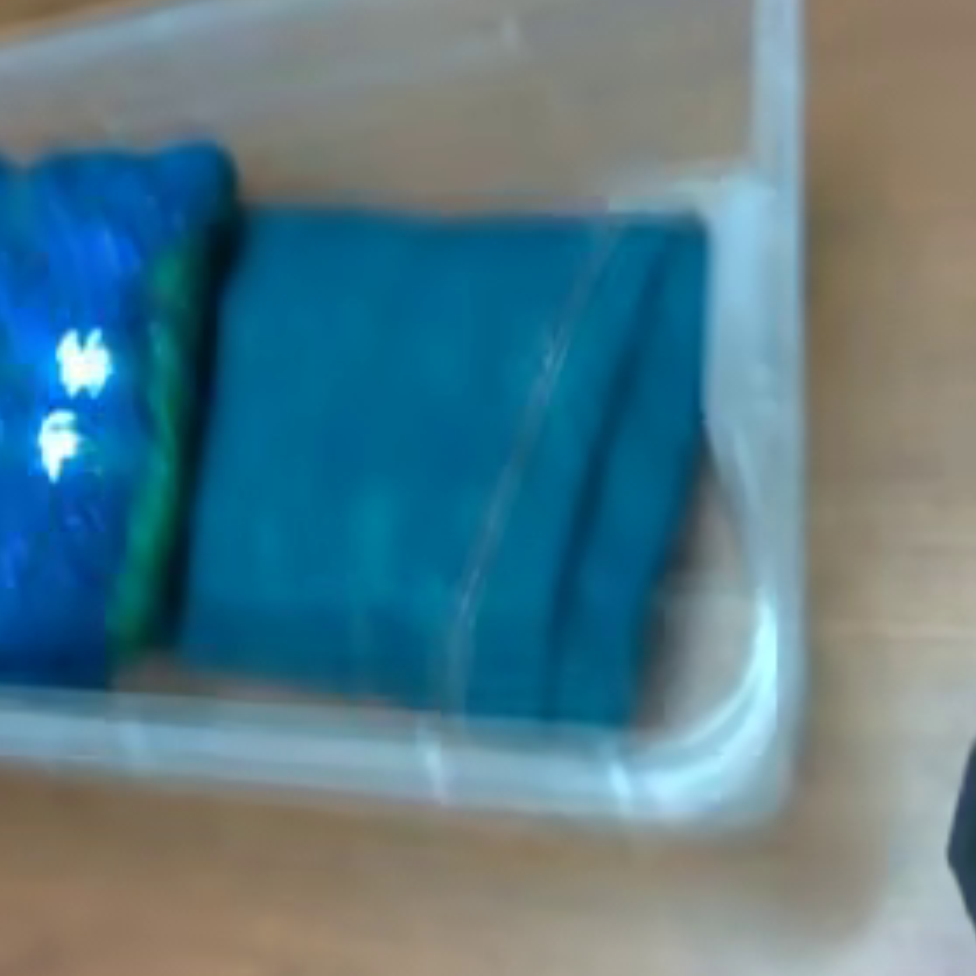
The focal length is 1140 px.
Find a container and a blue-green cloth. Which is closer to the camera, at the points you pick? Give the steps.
Container: pixel (529, 57), depth ~ 42.2 cm
Blue-green cloth: pixel (460, 358), depth ~ 37.7 cm
Compare the depths: 37.7 < 42.2
Closer to the camera: blue-green cloth
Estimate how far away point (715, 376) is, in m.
0.328
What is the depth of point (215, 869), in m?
0.398
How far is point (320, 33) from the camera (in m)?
0.433
